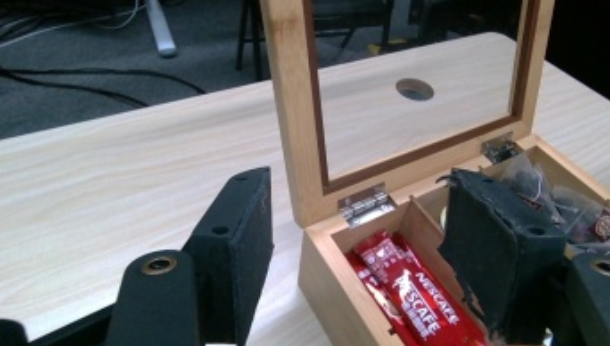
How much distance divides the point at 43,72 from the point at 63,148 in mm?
1386

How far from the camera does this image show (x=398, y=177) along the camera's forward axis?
0.268 m

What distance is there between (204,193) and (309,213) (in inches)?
5.65

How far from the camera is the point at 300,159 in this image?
22.6 cm

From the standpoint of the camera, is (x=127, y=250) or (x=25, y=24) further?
(x=25, y=24)

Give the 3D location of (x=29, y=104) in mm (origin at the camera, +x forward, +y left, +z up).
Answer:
(1365, 931, 232)

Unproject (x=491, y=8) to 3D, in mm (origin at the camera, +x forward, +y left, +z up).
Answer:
(271, -134, 118)

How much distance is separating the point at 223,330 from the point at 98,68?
170.7cm

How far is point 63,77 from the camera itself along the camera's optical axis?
58.49 inches

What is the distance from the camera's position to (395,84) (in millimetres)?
250

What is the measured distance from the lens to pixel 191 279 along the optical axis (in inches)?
2.61

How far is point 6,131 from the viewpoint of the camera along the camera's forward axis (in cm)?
126.9

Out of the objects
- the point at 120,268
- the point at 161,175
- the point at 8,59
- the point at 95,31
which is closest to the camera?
the point at 120,268

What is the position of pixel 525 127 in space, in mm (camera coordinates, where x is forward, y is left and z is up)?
(319, -188, 39)

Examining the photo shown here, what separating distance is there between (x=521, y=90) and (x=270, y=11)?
22.6 centimetres

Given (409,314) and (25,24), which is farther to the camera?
(25,24)

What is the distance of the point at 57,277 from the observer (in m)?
0.290

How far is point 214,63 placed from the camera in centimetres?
163.1

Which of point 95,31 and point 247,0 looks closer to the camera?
point 247,0

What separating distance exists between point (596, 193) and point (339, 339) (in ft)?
0.732

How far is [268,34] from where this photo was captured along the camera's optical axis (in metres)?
0.193

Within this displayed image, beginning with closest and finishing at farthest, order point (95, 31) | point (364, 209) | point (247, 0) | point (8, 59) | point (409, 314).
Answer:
point (409, 314) → point (364, 209) → point (247, 0) → point (8, 59) → point (95, 31)

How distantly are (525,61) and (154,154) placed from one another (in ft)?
1.104
